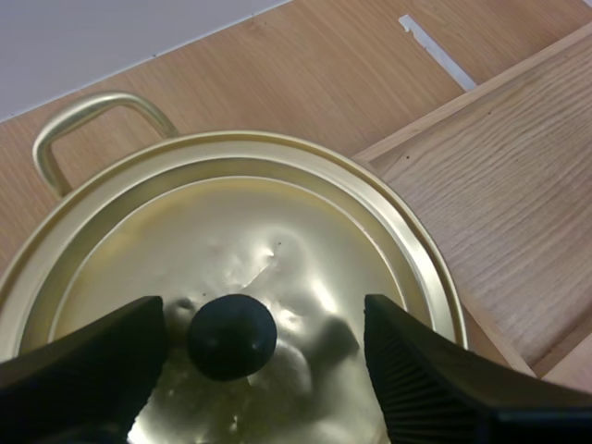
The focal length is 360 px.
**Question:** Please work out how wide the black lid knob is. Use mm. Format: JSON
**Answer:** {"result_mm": 30}

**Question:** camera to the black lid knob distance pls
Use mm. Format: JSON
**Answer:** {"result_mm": 119}

